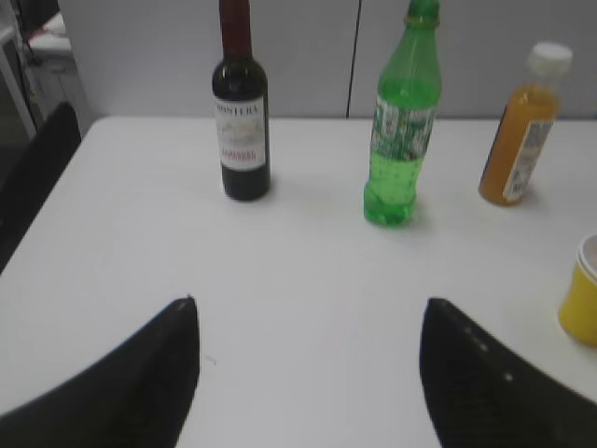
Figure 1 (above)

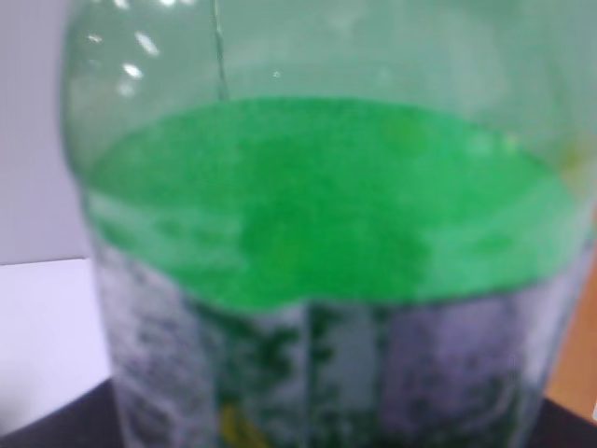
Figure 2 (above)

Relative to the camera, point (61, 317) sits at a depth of 27.9 cm.
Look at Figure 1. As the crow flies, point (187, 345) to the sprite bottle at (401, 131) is 38.0 cm.
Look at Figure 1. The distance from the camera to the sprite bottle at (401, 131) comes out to 44.9 cm.
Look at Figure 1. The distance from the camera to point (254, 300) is 45.0 cm.
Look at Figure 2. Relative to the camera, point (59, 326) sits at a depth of 27.3 cm.
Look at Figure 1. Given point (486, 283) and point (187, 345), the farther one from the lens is point (486, 283).
